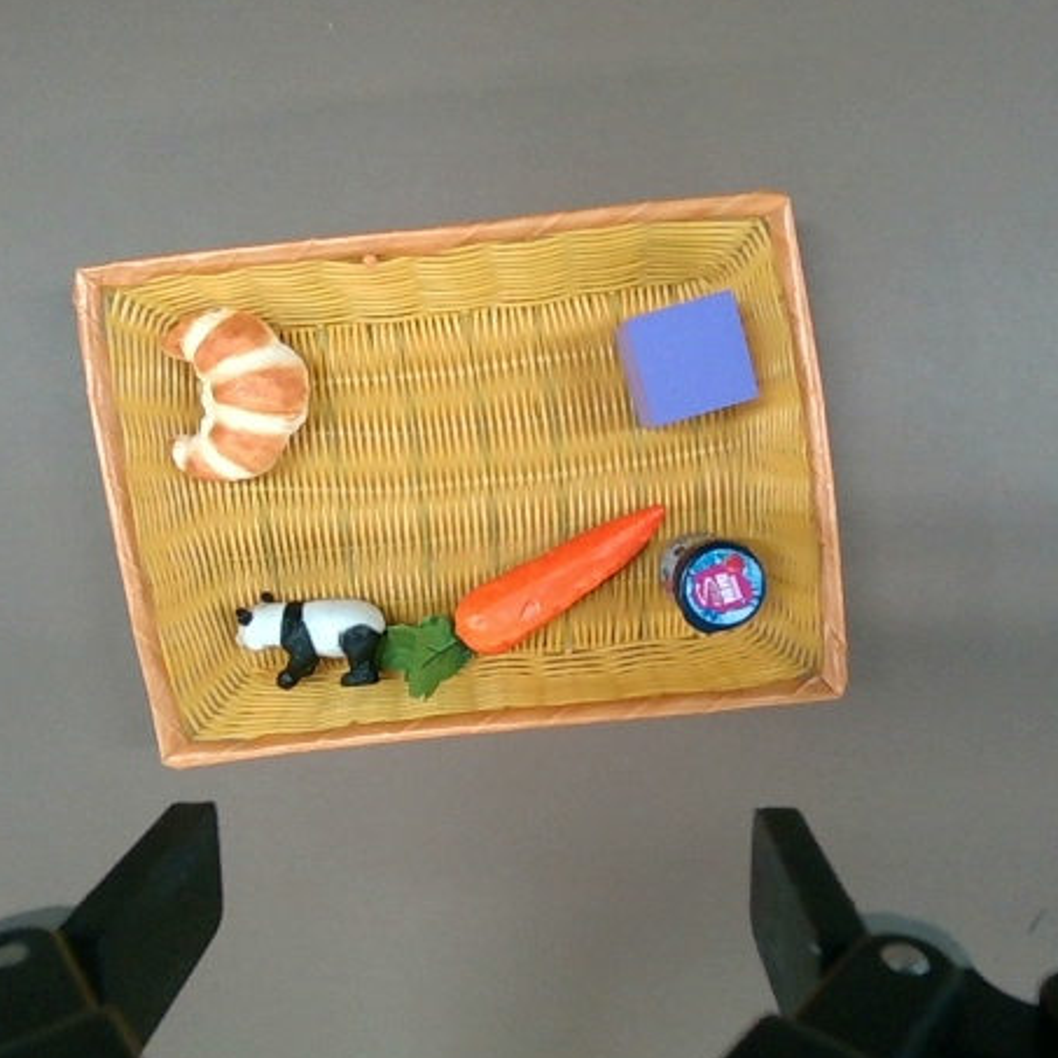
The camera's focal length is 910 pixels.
<question>Would you say the yellow-orange woven tray at (470,437) is narrower than 60 centimetres?</question>
<answer>Yes.</answer>
<question>As the camera sees it, how much left or right, up or down, and forward or back does the yellow-orange woven tray at (470,437) need to travel to get to the croissant at (251,374)? In cm, please.</question>
<answer>11.9 centimetres to the left, then 3.1 centimetres up, then 5.1 centimetres back.</answer>
